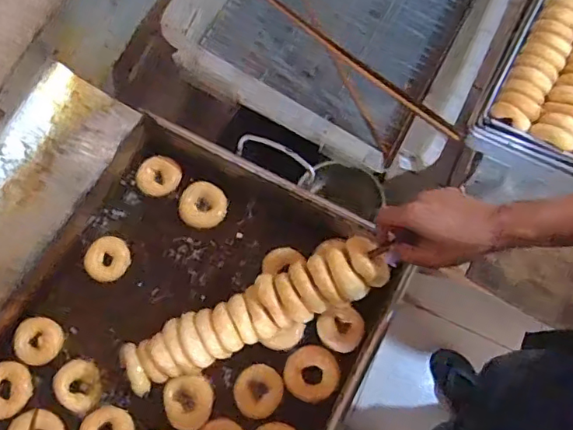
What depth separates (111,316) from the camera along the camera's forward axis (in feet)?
2.61

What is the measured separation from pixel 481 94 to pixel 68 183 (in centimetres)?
68.1

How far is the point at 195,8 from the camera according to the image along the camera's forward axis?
90.4 centimetres

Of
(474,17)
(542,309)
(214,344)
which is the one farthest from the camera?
(542,309)

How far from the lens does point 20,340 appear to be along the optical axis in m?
0.76

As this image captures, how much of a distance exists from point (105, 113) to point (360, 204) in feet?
1.93

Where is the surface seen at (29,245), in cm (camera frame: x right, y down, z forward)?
(-37.0, 4.4, 75.3)

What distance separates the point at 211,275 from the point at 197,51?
350 millimetres

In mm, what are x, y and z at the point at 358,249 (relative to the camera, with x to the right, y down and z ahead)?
(90, 44, 682)

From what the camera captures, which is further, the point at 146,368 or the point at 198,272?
the point at 198,272

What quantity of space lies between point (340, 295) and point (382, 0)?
2.082ft

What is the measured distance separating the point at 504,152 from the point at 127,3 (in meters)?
0.68

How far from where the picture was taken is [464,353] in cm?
158.0

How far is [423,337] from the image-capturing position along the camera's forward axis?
1.60m

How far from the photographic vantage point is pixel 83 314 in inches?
31.05

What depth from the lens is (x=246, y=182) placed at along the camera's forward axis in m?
0.85

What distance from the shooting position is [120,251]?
816 millimetres

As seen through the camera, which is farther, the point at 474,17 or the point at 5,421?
the point at 474,17

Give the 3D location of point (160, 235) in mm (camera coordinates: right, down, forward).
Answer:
(-199, 32, 835)

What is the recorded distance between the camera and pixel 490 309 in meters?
1.58

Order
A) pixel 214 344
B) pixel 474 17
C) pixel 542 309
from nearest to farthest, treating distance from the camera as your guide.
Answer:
pixel 214 344, pixel 474 17, pixel 542 309

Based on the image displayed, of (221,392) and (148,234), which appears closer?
(221,392)
